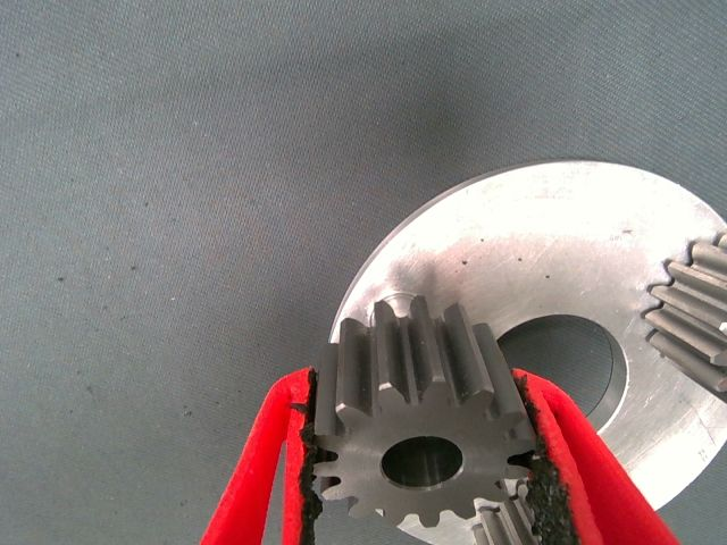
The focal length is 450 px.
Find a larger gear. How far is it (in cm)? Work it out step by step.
Position in the image: (423, 422)
Edges: (316, 412), (525, 412)
Apparent span = 525 − 316 = 209 px
True span ≈ 3.6 cm
Distance from the camera = focal length × true span ÷ apparent span = 450 × 3.6 ÷ 209 = 7.8 cm
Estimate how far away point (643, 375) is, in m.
0.141
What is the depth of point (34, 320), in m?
0.126
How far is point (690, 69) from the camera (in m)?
0.121
